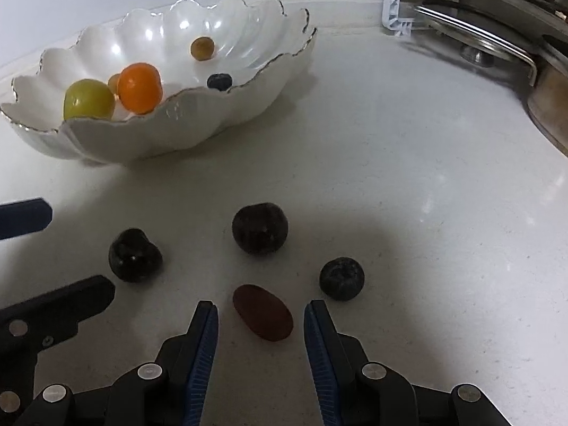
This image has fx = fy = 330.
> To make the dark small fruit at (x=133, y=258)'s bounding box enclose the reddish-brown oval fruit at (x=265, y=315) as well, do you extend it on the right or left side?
right
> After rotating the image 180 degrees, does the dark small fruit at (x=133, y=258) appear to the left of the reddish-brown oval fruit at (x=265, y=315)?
no
